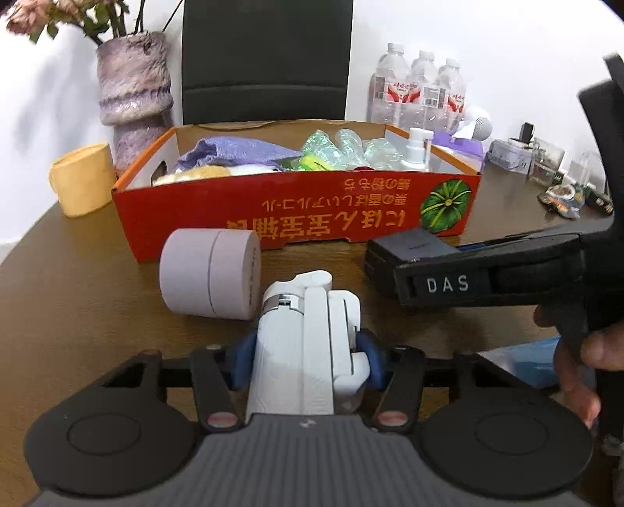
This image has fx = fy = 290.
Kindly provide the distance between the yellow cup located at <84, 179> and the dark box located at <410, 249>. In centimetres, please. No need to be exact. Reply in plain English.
Looks like 37 centimeters.
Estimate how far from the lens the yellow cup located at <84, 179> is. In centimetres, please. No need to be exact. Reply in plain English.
Looks like 27 centimeters.
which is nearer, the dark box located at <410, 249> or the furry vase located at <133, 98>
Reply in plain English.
The dark box is closest.
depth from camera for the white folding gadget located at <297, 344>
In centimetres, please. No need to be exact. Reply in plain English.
Roughly 13 centimeters.
